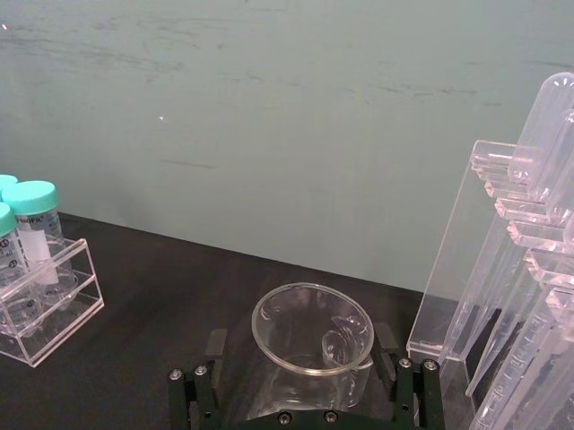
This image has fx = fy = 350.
1. At what distance from the camera does point [428, 415] appear? Answer in centimetres.
11.6
2. At what distance from the camera does point [191, 202] appear? Answer in centimetres.
73.3
3. At what distance from the camera does point [70, 108] appear? Answer in centimetres.
70.1
4. At what distance from the camera does point [229, 78] appear? Answer in centimetres.
57.8
5. At what distance from the camera does point [37, 257] appear? Answer in centimetres.
27.0
6. At what distance from the camera does point [507, 116] appear? Answer in centimetres.
48.4
7. Estimate how far from the lens point [215, 306] is. Answer in centimetres.
33.7
